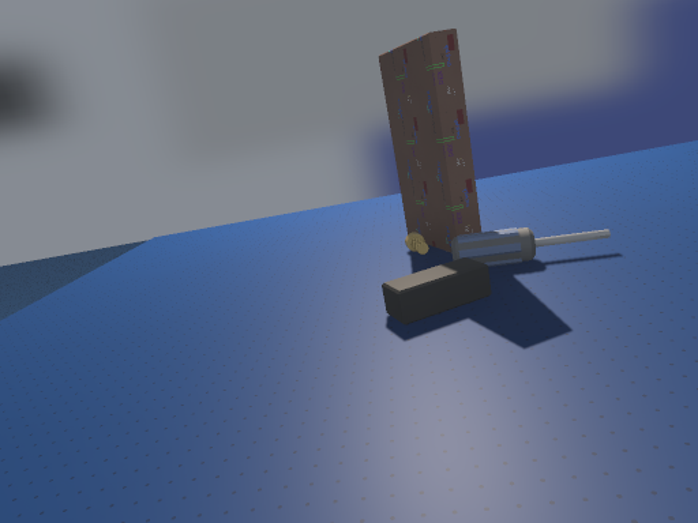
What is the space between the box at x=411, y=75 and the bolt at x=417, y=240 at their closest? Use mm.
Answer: 6 mm
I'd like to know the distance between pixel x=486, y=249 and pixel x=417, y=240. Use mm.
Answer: 82 mm
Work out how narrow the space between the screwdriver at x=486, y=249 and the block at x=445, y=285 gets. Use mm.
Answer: 27 mm
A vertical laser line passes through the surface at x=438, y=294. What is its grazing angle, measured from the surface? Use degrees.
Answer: 0°
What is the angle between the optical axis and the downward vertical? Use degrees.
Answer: 74°
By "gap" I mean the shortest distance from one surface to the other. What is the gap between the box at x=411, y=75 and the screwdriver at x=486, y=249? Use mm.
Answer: 20 mm
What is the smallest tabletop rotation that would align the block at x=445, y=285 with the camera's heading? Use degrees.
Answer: 72°
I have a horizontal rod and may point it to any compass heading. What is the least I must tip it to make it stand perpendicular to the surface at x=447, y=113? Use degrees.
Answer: 0°
